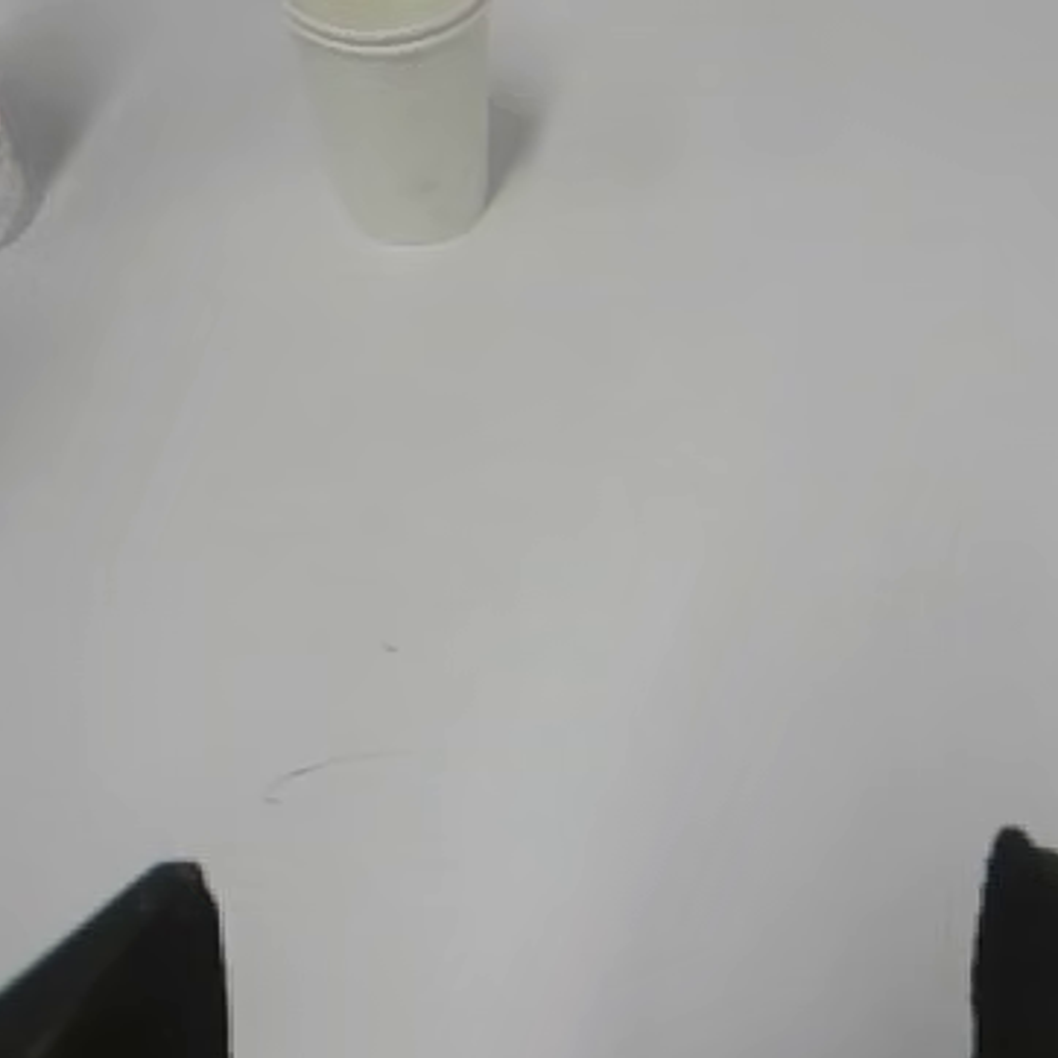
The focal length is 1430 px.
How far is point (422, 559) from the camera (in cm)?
43.6
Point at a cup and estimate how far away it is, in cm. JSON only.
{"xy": [398, 112], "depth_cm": 45.4}
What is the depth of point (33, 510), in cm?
44.8
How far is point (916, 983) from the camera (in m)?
0.36
